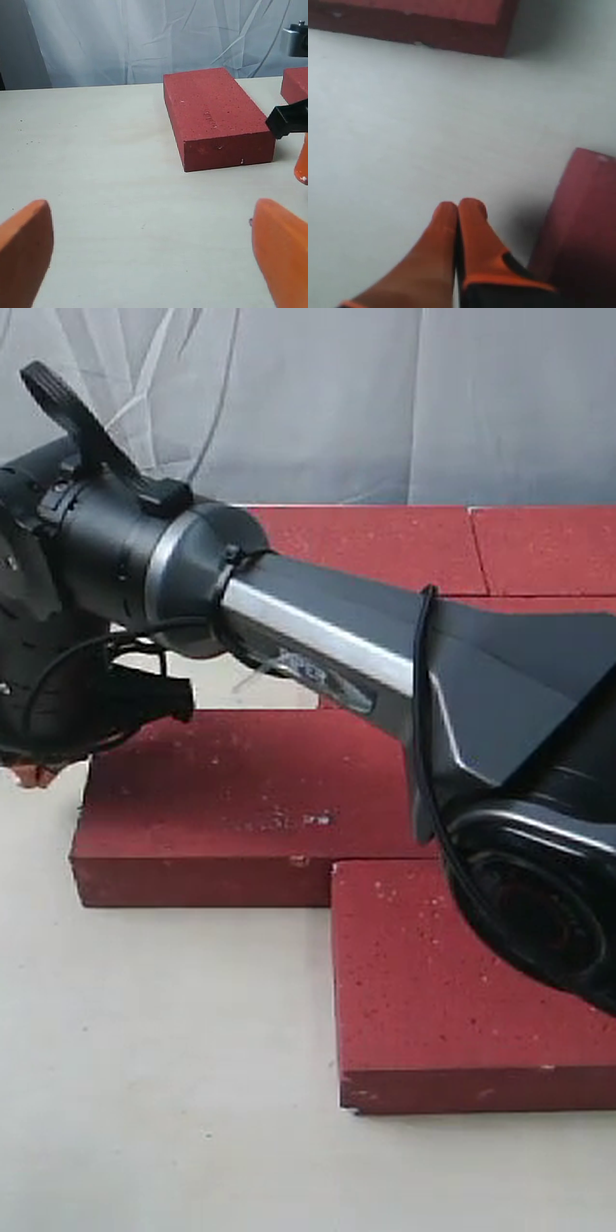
lens-to-lone brick at (217, 118) distance	43.8 cm
the lone brick at (217, 118) L/R of the gripper	right
